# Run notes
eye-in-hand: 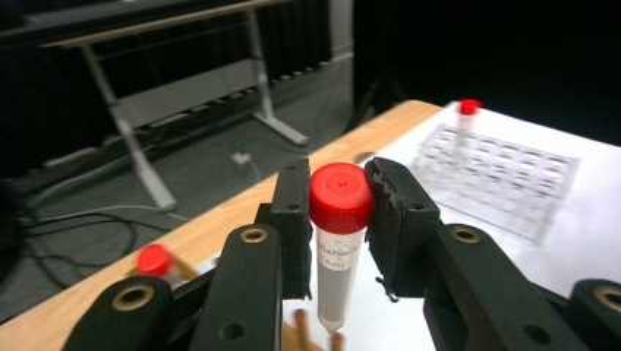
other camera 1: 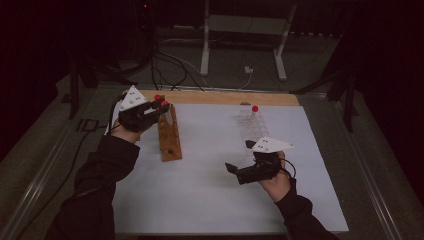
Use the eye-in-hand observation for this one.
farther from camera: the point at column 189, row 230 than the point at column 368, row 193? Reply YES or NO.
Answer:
YES
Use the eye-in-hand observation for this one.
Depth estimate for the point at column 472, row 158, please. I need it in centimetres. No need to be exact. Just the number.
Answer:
37
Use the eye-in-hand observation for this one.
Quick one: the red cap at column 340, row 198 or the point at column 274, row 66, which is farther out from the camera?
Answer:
point at column 274, row 66
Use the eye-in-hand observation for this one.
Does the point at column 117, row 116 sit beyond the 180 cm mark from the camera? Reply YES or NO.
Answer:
NO
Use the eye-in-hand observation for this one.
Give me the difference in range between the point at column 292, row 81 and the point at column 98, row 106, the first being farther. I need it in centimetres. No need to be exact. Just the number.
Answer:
73
